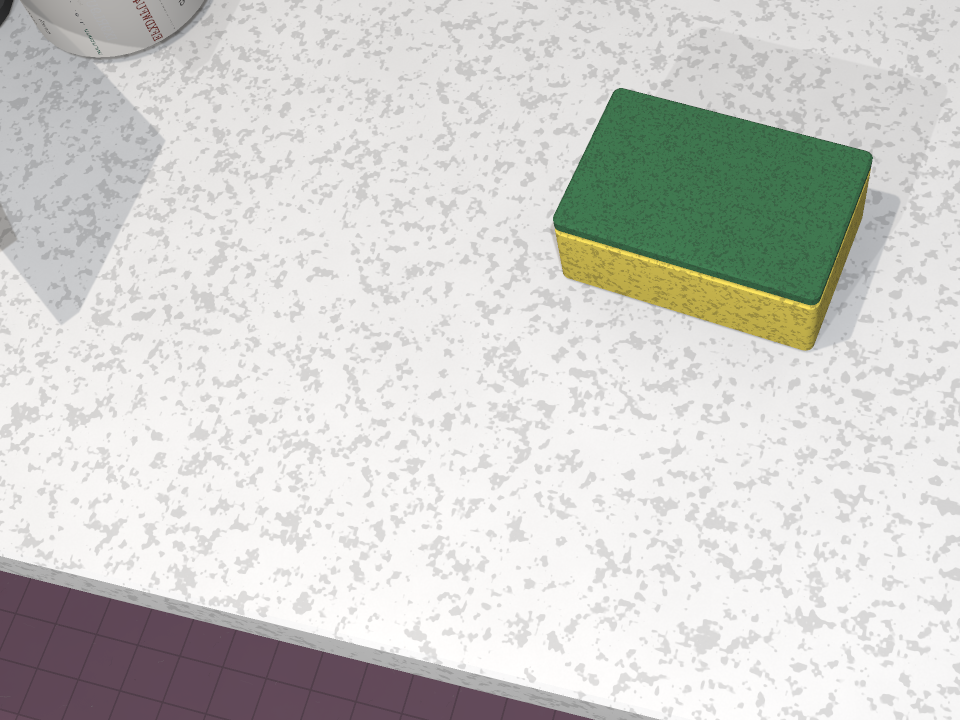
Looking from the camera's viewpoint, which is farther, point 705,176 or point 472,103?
point 472,103

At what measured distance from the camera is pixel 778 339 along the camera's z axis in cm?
49.4

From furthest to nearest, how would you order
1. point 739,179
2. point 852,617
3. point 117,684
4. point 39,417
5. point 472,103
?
point 117,684
point 472,103
point 39,417
point 739,179
point 852,617

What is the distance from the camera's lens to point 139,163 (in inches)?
22.88

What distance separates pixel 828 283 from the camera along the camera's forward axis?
47.3 centimetres

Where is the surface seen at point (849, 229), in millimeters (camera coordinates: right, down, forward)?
(130, -46, 483)

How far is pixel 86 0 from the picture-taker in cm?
57.2

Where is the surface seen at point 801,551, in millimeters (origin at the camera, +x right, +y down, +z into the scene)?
(108, 64, 462)

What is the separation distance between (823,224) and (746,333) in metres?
0.052

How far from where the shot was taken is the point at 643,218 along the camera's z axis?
1.588 feet

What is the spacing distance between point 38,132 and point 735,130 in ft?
0.991

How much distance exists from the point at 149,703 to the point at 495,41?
1025mm

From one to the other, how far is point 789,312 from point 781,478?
0.057 m

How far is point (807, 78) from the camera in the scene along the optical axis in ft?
1.805

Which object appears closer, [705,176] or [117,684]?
[705,176]

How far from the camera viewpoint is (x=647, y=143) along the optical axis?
0.498 meters

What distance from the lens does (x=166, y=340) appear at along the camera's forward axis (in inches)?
21.21

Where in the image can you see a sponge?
(713, 216)
